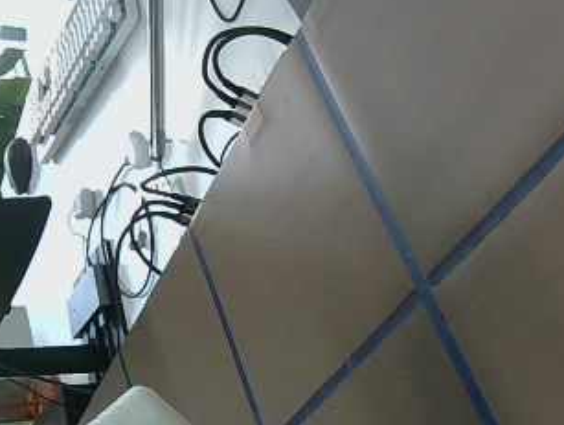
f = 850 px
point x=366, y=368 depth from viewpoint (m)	0.59
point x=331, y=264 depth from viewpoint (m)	0.63
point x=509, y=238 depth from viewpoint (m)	0.49
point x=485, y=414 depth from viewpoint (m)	0.50
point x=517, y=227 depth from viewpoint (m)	0.48
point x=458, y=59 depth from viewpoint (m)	0.52
